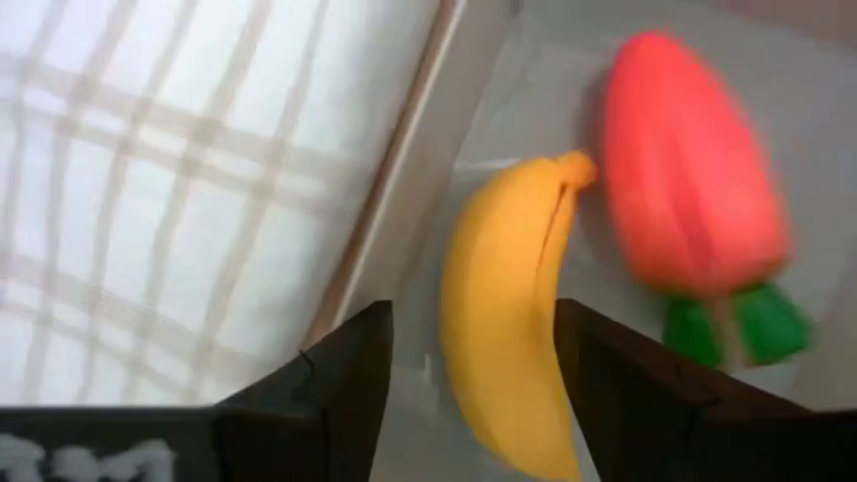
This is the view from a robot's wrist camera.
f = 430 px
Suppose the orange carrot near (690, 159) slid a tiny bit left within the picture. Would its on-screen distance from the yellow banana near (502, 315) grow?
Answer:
No.
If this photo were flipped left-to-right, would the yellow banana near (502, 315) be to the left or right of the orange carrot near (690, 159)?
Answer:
Right.
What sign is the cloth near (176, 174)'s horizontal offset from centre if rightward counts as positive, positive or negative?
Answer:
Negative.
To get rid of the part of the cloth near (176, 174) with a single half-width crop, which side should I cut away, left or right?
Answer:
Left.
